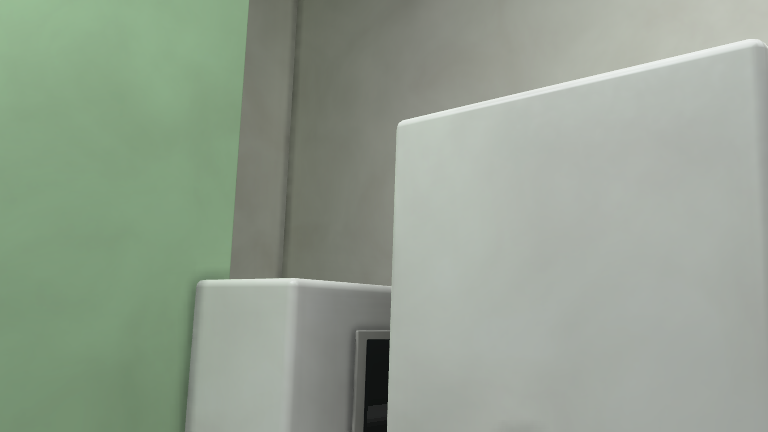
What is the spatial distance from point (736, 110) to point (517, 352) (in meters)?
0.49

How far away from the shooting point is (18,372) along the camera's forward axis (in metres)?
1.30

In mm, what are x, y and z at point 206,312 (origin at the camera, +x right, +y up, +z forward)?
(-438, -238, 1573)

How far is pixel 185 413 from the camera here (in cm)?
157.1

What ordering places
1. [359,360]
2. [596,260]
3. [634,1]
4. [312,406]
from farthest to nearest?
[634,1]
[359,360]
[312,406]
[596,260]

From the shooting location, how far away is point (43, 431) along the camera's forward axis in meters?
1.33

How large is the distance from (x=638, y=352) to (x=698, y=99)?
37.7 centimetres

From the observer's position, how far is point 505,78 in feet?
7.12

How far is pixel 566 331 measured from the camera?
1.01m

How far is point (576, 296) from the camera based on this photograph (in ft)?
3.30

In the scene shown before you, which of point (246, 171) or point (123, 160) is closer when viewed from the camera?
point (123, 160)

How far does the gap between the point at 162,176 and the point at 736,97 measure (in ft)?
4.09

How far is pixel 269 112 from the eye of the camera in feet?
9.36

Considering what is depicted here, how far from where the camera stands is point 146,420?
4.908 feet

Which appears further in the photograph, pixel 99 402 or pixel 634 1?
pixel 634 1

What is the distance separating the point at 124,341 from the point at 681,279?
1185mm

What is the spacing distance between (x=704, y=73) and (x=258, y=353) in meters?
1.03

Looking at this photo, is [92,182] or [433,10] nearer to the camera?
[92,182]

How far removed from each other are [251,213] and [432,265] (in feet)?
5.48

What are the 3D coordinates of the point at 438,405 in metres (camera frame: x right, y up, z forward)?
(0.099, -0.343, 1.154)

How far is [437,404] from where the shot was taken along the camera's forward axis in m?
1.16

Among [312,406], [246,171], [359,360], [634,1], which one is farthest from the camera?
[246,171]

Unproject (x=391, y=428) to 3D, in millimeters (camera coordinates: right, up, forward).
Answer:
(14, -407, 1220)
